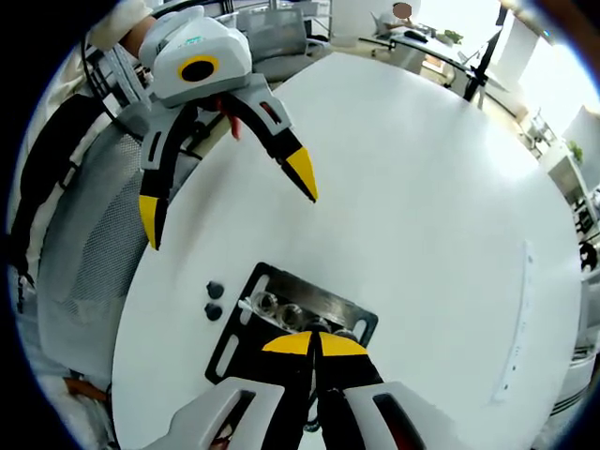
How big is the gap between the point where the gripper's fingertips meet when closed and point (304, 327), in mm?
12

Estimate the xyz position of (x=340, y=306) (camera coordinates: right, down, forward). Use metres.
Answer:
(0.025, 0.055, 0.151)

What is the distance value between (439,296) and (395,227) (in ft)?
0.33

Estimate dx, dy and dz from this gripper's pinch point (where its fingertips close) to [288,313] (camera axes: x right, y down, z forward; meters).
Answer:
(-0.020, -0.003, 0.020)

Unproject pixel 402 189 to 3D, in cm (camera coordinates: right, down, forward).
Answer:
(12.2, -6.2, 23.4)

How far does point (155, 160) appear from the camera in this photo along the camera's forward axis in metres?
0.11

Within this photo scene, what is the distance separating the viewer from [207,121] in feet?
3.88

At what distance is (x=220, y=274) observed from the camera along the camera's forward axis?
20.3cm

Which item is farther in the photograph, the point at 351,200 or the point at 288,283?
the point at 351,200

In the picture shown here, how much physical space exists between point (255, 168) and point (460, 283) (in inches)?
12.09

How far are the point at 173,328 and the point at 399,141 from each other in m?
0.41

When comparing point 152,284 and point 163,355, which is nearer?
point 163,355

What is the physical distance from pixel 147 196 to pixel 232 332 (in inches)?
6.04

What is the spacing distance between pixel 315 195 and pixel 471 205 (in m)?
0.25

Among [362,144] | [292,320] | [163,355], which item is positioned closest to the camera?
[292,320]

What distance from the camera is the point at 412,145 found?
0.863 ft

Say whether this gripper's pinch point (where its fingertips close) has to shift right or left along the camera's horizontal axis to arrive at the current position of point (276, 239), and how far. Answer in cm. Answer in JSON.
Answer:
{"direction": "left", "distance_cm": 4.0}

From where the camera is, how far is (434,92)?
0.35 metres

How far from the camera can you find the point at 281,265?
0.20m

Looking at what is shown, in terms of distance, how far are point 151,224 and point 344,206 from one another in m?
0.20

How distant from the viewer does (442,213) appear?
8.74 inches

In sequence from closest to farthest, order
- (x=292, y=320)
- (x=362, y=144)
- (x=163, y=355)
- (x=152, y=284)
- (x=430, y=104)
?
(x=292, y=320), (x=163, y=355), (x=152, y=284), (x=362, y=144), (x=430, y=104)

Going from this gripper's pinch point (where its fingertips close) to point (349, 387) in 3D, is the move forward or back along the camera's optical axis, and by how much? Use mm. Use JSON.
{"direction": "back", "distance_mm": 69}

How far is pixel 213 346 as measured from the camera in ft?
0.58

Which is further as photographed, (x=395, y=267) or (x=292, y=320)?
(x=395, y=267)

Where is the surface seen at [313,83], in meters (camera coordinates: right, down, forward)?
(0.010, -0.328, 0.331)

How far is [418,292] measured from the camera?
190mm
